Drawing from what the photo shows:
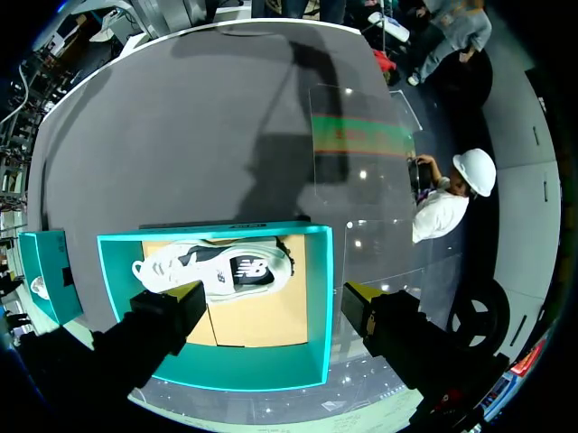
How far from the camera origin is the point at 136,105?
0.329m

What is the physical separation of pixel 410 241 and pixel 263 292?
0.382 metres

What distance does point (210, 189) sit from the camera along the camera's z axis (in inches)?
14.06

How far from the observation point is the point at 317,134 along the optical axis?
14.78 inches

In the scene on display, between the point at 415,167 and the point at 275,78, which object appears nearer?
the point at 275,78

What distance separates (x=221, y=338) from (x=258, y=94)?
55.8 centimetres

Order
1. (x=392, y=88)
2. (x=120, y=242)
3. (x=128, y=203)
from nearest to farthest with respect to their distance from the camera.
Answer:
1. (x=120, y=242)
2. (x=128, y=203)
3. (x=392, y=88)

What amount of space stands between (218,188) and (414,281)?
54.2cm

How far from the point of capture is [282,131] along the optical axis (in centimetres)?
36.8

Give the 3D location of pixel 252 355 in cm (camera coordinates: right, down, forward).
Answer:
(-6.6, 30.6, 33.3)

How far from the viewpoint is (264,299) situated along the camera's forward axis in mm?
366

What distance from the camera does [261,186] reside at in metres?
0.367

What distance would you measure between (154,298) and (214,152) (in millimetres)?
344

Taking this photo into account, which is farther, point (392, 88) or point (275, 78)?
point (392, 88)

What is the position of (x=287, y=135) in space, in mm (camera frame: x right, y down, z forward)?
(10, -165, 369)

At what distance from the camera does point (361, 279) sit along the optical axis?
392 mm

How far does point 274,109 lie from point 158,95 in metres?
0.309

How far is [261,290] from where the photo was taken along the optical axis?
0.885 ft

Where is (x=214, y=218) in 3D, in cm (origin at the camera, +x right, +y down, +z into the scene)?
(-13.4, 0.5, 35.9)

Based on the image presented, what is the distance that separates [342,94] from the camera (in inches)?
14.95

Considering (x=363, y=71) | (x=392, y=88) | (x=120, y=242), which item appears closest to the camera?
(x=120, y=242)

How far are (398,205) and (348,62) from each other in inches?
16.25

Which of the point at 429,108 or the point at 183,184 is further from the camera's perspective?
the point at 429,108
